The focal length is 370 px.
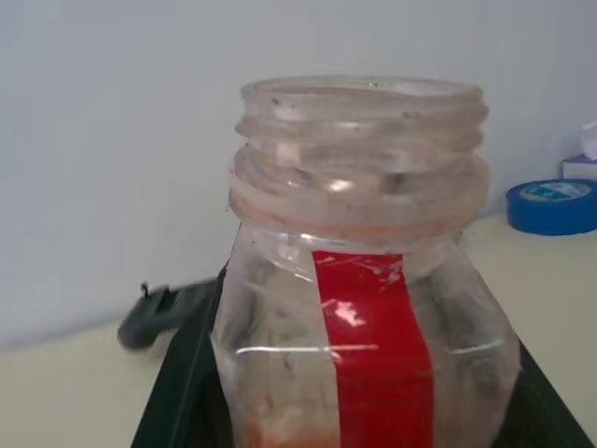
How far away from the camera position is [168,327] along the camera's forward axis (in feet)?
1.341

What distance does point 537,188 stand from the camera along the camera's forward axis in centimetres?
56.1

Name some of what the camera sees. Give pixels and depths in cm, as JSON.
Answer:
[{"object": "blue tape roll", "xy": [552, 206], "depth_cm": 50.1}]

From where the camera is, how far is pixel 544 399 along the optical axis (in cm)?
6.5

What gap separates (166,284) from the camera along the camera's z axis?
521 millimetres

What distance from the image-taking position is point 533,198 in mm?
528
